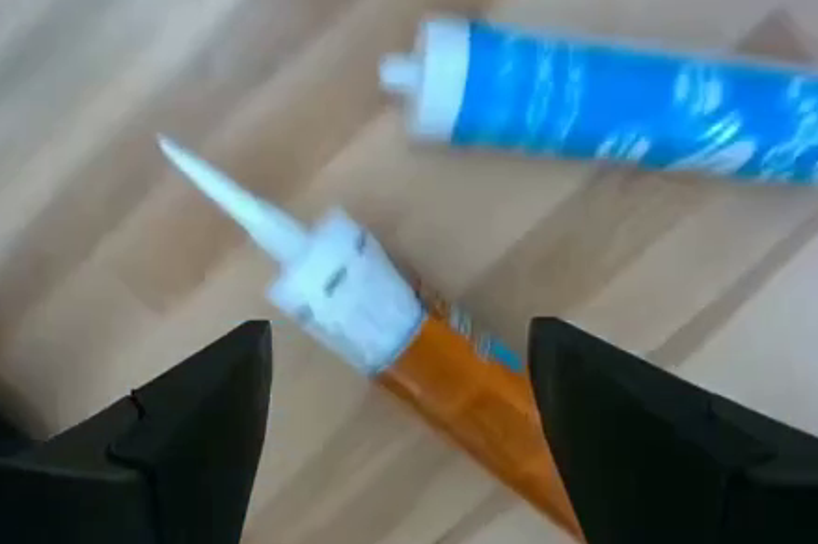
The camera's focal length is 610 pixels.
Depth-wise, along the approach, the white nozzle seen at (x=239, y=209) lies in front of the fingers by 15.6 centimetres.
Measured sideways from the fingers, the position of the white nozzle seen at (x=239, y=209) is 5.9 centimetres to the left.
